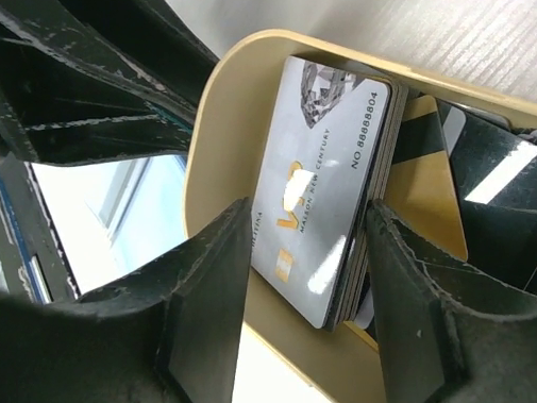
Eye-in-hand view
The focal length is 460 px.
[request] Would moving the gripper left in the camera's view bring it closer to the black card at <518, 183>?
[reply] No.
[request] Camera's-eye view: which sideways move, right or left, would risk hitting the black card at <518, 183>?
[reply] Right.
